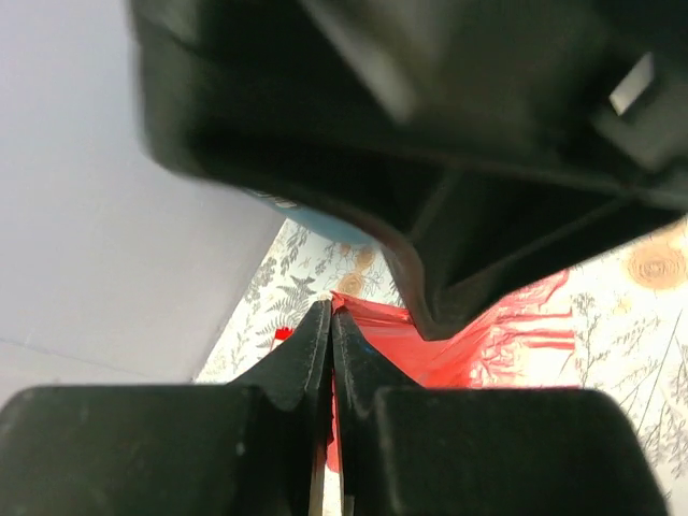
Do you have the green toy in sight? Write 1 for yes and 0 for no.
0
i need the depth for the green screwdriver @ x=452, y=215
I'd need a view that shows the green screwdriver, and this one doesn't.
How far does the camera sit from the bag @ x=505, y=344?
about 40.0 cm
